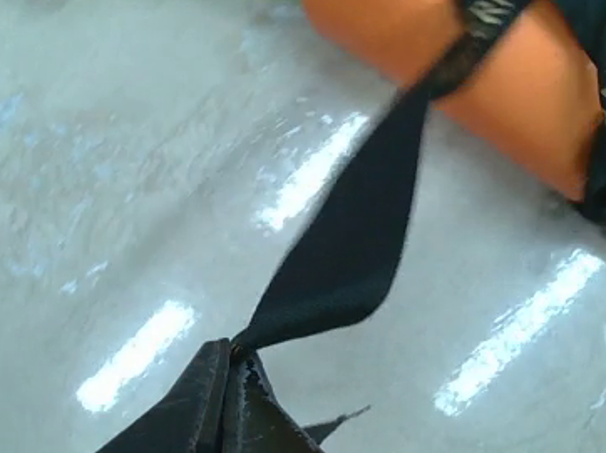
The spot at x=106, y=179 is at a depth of 0.32 metres.
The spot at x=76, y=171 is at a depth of 0.32 metres.
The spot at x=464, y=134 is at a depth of 0.32 metres.
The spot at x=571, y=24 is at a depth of 0.25 metres.
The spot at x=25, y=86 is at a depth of 0.33 metres.
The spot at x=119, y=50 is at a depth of 0.33 metres.
